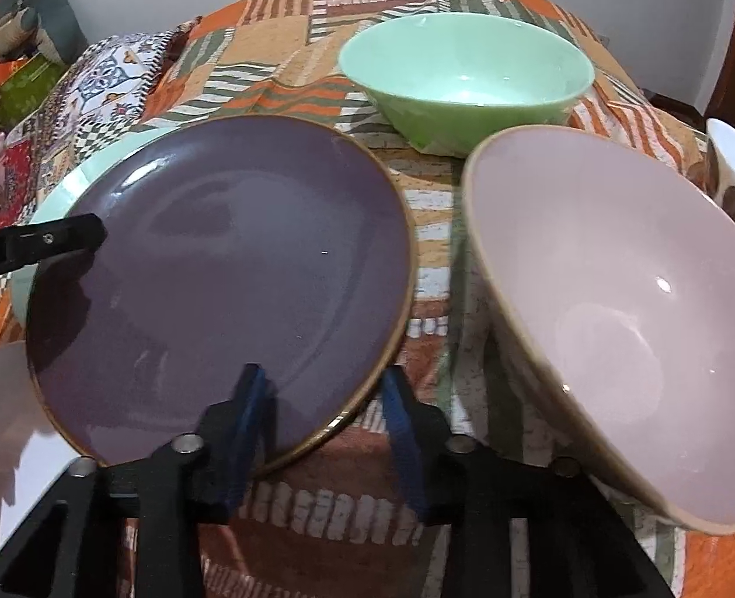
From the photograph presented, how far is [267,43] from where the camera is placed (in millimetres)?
400

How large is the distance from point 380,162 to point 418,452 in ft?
0.427

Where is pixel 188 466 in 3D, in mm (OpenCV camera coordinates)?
(-37, 36, 64)

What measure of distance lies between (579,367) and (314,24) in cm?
53.6

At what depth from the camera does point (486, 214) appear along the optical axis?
10.1 cm

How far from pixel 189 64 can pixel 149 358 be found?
1.552ft

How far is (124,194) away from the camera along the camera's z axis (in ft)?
0.568

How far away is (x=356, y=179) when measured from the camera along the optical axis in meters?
0.162

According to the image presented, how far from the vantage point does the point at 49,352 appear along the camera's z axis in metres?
0.119

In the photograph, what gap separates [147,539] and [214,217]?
15.7cm

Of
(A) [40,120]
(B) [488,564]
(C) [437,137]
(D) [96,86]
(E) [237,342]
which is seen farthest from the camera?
(A) [40,120]

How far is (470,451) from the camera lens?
0.247 feet

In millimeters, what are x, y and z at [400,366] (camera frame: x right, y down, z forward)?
(11, 21, 114)

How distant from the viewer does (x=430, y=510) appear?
0.211 feet

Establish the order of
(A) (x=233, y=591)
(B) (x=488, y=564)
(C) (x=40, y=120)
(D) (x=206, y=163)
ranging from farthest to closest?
1. (C) (x=40, y=120)
2. (D) (x=206, y=163)
3. (A) (x=233, y=591)
4. (B) (x=488, y=564)

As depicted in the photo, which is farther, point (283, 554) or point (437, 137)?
point (437, 137)

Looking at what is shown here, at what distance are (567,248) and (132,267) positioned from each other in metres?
0.206

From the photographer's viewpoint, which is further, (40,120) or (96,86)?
(40,120)

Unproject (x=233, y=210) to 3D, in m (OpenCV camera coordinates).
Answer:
(-0.067, -0.045, 0.169)

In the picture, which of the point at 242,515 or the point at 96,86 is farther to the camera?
the point at 96,86

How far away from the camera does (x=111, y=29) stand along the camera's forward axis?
840 mm

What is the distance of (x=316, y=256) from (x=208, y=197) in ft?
0.254

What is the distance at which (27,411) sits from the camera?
0.126 m
